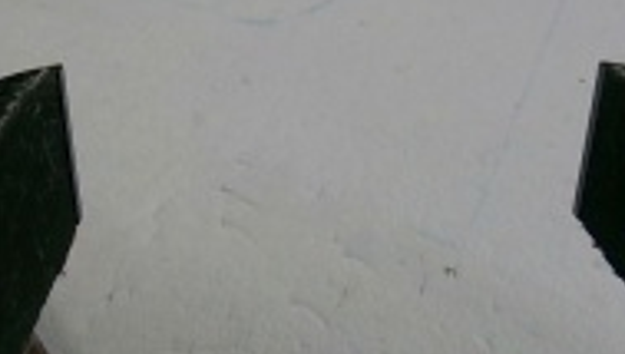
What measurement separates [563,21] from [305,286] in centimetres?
13.9

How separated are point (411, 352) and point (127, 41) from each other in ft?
0.44

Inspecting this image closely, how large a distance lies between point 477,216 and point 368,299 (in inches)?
1.59

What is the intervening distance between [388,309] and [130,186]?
7.7 centimetres

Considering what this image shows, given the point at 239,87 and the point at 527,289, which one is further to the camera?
the point at 239,87

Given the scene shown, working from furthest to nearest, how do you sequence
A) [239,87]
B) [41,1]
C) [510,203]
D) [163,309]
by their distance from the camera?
1. [41,1]
2. [239,87]
3. [510,203]
4. [163,309]

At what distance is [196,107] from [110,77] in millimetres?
30

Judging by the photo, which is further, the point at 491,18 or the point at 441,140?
the point at 491,18

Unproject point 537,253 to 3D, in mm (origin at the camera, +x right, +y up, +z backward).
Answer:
(58, -20, -192)

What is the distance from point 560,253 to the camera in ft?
0.63

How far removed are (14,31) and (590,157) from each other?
192mm

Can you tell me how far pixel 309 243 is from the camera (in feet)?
0.62

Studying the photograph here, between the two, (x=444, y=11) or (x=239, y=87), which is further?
(x=444, y=11)

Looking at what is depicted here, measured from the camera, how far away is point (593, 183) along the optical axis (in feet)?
0.37

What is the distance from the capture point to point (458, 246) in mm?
191

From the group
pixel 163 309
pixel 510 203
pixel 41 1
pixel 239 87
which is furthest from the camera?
pixel 41 1

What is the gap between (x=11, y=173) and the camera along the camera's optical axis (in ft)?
0.29

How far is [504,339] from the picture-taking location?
0.18 m

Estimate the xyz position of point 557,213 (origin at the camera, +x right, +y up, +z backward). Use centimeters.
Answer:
(6.6, -1.0, -20.0)

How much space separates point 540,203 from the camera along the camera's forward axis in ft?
0.66

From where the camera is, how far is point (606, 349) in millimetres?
176

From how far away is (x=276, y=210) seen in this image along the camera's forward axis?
19.5cm

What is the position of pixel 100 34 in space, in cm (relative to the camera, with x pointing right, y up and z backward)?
(-7.0, 4.7, -23.4)
